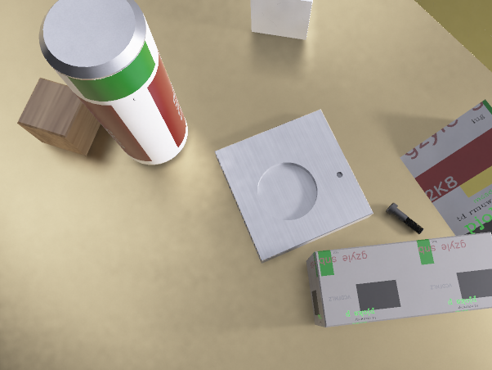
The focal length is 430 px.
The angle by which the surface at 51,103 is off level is 0 deg.
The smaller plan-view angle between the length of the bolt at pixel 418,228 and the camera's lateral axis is 41 deg.
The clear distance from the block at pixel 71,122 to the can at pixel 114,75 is 2 centimetres.
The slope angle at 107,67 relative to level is 44 deg.
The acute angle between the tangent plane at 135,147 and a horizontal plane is 90 deg.
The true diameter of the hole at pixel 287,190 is 4 centimetres.
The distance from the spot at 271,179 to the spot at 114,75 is 14 centimetres.
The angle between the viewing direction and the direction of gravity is 17 deg.
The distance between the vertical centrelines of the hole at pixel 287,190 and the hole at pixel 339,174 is 4 centimetres.
